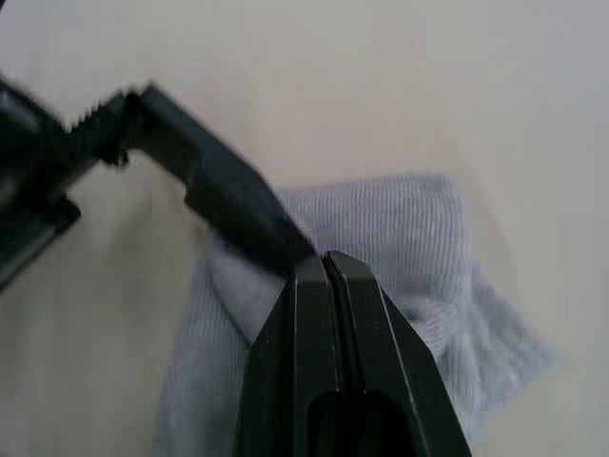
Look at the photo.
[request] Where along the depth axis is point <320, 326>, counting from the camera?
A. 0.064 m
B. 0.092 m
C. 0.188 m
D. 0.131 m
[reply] A
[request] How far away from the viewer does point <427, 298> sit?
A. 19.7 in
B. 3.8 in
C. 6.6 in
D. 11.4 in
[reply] B
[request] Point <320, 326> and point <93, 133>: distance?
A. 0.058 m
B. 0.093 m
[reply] B
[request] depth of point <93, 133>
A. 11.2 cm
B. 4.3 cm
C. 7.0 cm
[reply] A
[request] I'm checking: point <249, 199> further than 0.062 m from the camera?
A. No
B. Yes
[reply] B
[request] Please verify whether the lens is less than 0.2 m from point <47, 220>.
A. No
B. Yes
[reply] B
